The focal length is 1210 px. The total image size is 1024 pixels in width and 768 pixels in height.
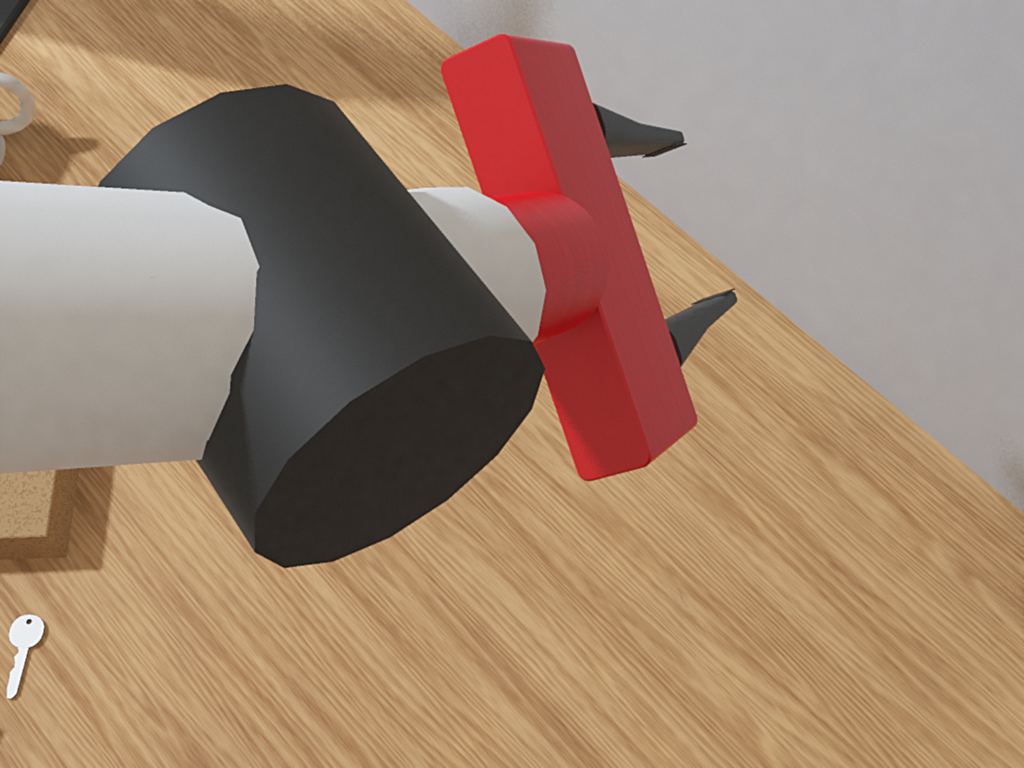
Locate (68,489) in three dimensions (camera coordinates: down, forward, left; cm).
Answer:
(6.7, 76.4, 28.0)

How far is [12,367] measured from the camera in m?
0.210

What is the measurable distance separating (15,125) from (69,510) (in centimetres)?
30.8

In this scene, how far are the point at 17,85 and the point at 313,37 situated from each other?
0.228 m

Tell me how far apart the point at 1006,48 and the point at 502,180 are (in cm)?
28.9

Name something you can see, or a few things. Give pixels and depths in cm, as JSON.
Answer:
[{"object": "key", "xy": [24, 642], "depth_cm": 72.8}]

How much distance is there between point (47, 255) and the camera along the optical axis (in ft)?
0.703

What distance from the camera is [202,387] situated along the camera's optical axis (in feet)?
0.758

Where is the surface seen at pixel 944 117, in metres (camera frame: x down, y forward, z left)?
(-0.133, 0.606, -0.217)

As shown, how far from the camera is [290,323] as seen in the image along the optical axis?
23.1 cm

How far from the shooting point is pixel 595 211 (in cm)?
40.8

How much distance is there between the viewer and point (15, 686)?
28.19 inches

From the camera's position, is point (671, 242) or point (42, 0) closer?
point (671, 242)

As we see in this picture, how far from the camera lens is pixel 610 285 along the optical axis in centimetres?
40.1

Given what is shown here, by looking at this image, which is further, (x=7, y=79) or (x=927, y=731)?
(x=7, y=79)

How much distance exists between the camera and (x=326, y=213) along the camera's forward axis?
0.800 feet

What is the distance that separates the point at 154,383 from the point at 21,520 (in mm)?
559

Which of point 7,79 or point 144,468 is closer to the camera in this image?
point 144,468
